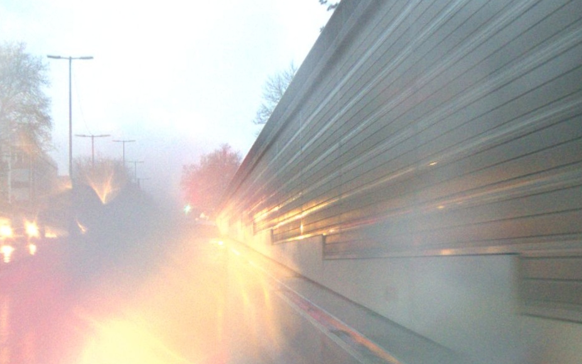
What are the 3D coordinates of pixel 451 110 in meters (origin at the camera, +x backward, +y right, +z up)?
(-11.57, 1.78, 0.75)

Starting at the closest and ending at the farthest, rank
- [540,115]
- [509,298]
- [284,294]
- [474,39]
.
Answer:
[540,115] → [509,298] → [474,39] → [284,294]

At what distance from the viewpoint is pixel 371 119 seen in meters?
16.1

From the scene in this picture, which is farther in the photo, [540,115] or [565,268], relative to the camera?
[540,115]

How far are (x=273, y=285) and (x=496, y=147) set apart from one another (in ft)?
48.6

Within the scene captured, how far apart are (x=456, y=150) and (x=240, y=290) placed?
1370 cm

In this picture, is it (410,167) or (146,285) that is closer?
(410,167)

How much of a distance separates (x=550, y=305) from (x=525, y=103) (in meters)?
1.69

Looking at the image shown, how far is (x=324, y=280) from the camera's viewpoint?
21140 mm

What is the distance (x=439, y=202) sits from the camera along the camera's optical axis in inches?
469

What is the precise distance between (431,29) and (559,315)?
201 inches

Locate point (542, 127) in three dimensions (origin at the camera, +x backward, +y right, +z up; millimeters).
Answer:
(-8659, 2076, 433)

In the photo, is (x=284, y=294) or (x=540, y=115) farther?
(x=284, y=294)

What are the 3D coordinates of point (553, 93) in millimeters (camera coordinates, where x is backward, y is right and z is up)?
(-8416, 2107, 673)

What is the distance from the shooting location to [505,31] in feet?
31.4

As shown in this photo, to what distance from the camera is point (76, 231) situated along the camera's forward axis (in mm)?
63226

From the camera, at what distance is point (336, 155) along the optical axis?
19742 millimetres

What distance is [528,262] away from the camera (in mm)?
9014

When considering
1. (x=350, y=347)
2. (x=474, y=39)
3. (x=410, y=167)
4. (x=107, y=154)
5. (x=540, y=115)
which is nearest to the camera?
(x=540, y=115)

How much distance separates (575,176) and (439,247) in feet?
13.7

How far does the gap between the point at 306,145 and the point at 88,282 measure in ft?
136

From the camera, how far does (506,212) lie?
9411 mm

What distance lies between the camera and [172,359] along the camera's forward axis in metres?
23.9
